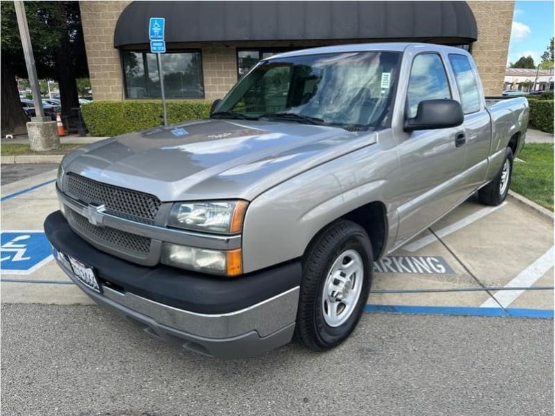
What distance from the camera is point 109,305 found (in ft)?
7.55

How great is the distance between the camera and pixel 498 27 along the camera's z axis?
12.3m

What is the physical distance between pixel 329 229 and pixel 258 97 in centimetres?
173

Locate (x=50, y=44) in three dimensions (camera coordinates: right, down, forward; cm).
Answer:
(-748, -542, 1361)

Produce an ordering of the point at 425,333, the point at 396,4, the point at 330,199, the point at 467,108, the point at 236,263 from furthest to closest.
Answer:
the point at 396,4 > the point at 467,108 > the point at 425,333 > the point at 330,199 > the point at 236,263

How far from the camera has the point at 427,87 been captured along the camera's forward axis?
3.40 metres

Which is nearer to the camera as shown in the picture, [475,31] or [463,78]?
[463,78]

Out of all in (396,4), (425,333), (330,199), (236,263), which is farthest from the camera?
(396,4)

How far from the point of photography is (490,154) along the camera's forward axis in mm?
4531

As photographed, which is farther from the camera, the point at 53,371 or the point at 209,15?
the point at 209,15

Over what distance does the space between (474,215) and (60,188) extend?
475 cm

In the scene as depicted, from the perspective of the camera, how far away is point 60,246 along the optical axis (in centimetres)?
264

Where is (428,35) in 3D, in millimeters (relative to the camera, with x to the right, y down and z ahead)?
(4015, -4605, 10969)

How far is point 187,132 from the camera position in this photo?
9.79ft

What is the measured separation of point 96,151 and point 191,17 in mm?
10142

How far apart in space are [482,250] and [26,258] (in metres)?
4.70

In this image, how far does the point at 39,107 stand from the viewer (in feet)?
34.6

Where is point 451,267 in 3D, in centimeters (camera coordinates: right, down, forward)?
(166, 57, 393)

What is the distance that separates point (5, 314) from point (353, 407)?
2.73m

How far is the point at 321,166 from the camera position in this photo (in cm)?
230

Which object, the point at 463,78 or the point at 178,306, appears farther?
the point at 463,78

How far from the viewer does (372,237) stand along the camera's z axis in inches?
119

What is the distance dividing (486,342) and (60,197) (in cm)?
306
